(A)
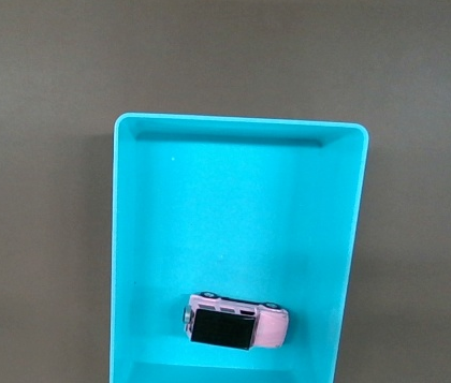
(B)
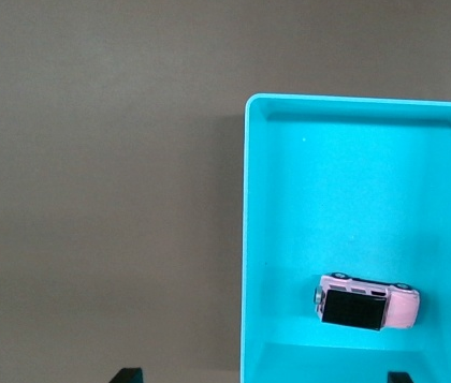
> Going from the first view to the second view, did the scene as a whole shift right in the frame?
yes
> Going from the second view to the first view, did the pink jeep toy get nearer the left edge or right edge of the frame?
left edge
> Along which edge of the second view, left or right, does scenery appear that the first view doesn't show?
left
